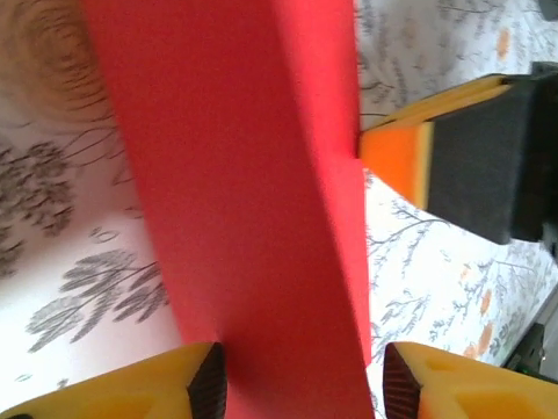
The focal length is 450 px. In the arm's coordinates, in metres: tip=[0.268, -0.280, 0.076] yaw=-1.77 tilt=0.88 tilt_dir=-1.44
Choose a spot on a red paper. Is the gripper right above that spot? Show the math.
Red paper: pixel (267, 193)
Spot straight below the gripper: (279, 350)
Gap right in the picture ≈ -0.008 m
Gap up in the picture ≈ 0.037 m
Picture right, in the arm's axes = (cos(yaw), sin(yaw)) = (cos(-1.77), sin(-1.77)) = (-0.198, -0.980)
Picture up, in the arm's axes = (-sin(yaw), cos(yaw)) = (0.980, -0.198)
Move = gap right * picture right + gap up * picture up = -0.008 * (-0.198, -0.980) + 0.037 * (0.980, -0.198) = (0.038, 0.001) m
Target = tip + move = (0.268, -0.280) + (0.038, 0.001) = (0.306, -0.279) m
Length of the move = sqrt(0.038^2 + 0.001^2) = 0.038 m
Lined up (within 0.02 m)? 0.038 >= 0.02, so no
